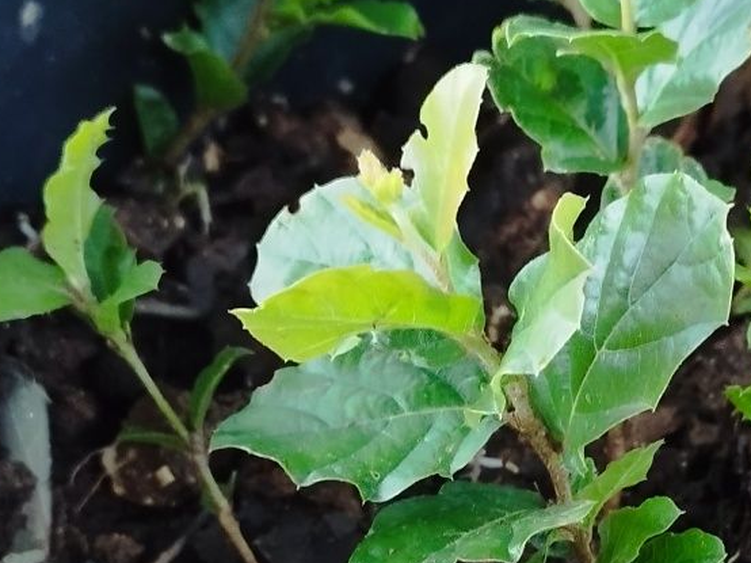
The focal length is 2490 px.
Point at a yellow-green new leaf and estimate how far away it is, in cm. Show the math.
Pixel: (354, 309)
Endpoints: (240, 320), (473, 299)
Size in the image = sqrt((473 - 240)^2 + (320 - 299)^2) = 234 px
Real size ≈ 3.2 cm
Depth = focal length * real size / size in the image = 2490 * 3.2 / 234 = 34.1 cm
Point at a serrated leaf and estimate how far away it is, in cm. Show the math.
Pixel: (370, 415)
Endpoints: (210, 440), (495, 399)
Size in the image = sqrt((495 - 210)^2 + (440 - 399)^2) = 288 px
Real size ≈ 4.2 cm
Depth = focal length * real size / size in the image = 2490 * 4.2 / 288 = 36.3 cm
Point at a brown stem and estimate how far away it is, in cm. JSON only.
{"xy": [576, 543], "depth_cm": 39.2}
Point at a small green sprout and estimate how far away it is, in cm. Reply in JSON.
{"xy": [465, 385], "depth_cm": 36.3}
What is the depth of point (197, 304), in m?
0.478
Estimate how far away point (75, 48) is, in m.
0.471
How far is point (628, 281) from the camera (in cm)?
35.8
